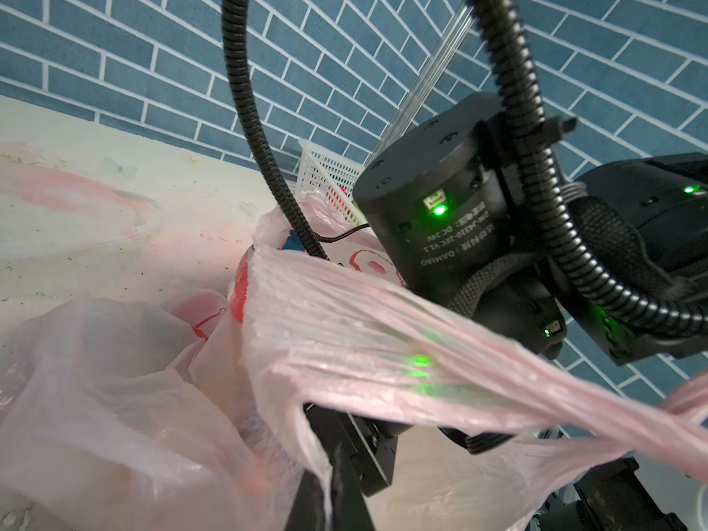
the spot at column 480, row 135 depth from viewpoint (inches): 4
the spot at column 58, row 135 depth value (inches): 15
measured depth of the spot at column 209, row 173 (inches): 21
